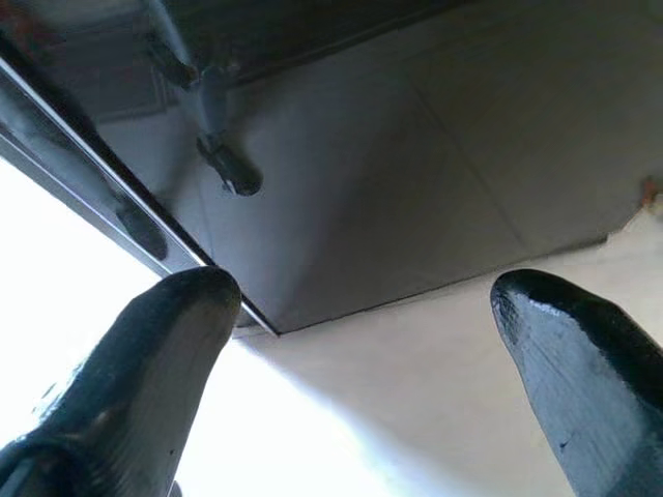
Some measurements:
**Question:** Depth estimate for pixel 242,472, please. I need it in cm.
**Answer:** 65.1 cm.

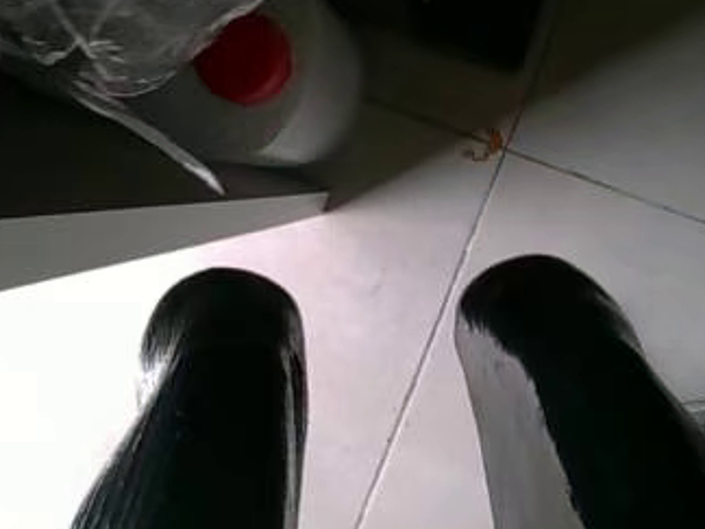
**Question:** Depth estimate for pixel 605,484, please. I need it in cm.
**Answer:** 6.5 cm.

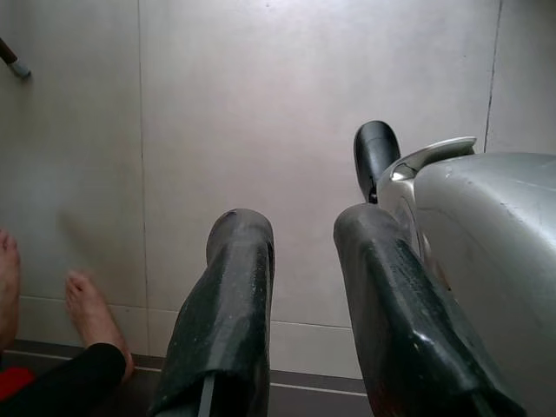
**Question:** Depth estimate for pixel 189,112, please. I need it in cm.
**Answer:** 62.2 cm.

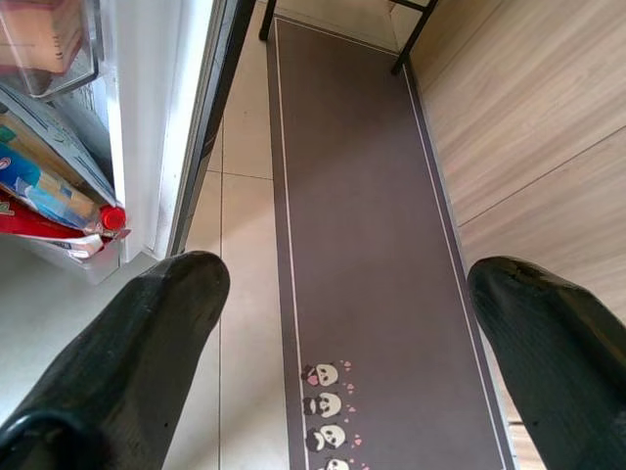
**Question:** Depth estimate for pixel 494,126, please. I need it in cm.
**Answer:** 94.0 cm.

